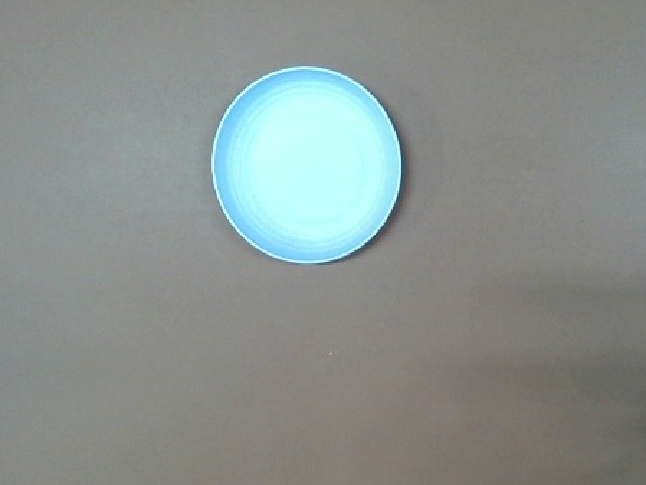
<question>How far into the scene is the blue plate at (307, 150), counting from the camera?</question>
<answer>592 mm</answer>
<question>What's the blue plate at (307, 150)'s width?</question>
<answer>198 mm</answer>
